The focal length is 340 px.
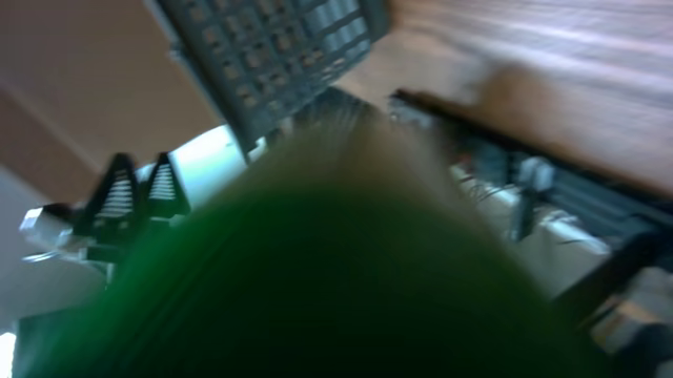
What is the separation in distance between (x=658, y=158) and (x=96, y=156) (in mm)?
997

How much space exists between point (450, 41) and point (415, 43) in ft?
0.219

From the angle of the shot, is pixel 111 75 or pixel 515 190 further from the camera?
pixel 111 75

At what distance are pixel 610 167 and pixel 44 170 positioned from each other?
103.3 centimetres

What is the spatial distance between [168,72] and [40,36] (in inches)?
9.37

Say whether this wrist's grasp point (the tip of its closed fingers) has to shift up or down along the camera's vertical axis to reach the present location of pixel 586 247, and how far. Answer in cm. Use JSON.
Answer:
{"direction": "down", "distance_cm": 3.0}

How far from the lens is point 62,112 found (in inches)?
29.56

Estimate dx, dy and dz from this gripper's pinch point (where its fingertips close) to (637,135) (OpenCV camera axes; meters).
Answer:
(0.253, -0.078, 0.185)

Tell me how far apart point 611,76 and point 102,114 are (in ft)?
3.033

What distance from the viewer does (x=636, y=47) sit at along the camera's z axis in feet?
0.807

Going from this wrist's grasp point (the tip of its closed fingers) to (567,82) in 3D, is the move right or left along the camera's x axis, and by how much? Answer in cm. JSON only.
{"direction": "right", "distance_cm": 21.3}

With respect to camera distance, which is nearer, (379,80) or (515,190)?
(515,190)

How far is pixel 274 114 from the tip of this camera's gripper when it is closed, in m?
0.383

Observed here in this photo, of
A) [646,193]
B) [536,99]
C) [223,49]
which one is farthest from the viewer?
[223,49]

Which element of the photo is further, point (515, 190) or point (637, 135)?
point (515, 190)

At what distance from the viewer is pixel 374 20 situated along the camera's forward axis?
18.79 inches

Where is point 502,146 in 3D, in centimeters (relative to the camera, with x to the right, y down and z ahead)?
(19.8, -4.9, 39.9)

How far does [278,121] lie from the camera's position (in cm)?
45.2

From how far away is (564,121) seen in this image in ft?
1.093

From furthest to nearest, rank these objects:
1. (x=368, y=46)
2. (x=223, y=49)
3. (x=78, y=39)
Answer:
(x=78, y=39) > (x=368, y=46) > (x=223, y=49)

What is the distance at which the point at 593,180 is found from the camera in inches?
12.95

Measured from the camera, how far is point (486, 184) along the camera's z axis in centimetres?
45.2

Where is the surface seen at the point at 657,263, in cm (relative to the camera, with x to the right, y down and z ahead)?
(28.5, 6.6, 29.7)

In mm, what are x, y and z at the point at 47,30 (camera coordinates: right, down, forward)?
(-578, -319, 685)

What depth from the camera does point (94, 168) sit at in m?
0.818

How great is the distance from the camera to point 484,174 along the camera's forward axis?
44.2 centimetres

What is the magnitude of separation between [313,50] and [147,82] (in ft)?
1.801
